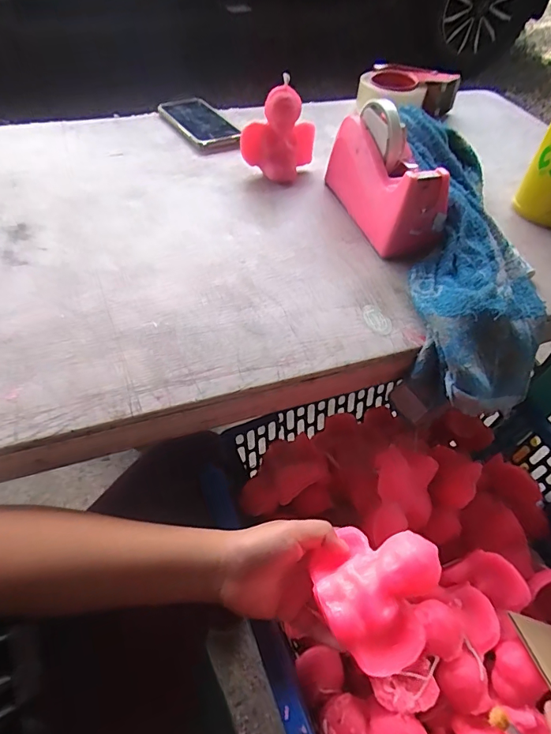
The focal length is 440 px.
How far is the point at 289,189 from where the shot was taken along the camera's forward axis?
0.614 m

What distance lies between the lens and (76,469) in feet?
1.547

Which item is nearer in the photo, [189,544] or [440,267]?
[189,544]

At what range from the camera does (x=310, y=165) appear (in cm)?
64.8

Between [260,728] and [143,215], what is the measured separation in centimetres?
89.9

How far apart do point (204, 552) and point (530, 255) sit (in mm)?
504

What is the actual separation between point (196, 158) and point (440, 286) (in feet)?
1.319

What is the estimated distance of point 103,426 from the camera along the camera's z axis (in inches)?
14.42

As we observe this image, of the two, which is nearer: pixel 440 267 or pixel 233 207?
pixel 440 267

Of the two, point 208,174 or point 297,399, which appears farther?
point 208,174

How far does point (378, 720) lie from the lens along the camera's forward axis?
38.3cm

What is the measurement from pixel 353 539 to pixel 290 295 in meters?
0.245

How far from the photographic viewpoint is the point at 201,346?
415mm

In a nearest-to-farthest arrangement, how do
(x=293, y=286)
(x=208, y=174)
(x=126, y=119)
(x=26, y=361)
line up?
(x=26, y=361) → (x=293, y=286) → (x=208, y=174) → (x=126, y=119)

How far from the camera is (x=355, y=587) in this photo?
1.124 feet

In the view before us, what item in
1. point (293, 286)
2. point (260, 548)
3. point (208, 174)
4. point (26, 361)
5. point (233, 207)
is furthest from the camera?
point (208, 174)

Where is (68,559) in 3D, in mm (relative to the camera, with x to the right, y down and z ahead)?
(-159, 147, 340)

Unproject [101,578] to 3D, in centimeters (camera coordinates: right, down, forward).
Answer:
(-13.5, 16.4, 34.3)

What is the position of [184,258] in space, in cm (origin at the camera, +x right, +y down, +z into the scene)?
(-10.1, -12.0, 48.9)

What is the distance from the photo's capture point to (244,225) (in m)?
0.541

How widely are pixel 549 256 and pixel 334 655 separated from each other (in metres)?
0.520

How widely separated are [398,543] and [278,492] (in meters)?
0.184

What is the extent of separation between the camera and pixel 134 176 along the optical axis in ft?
1.943
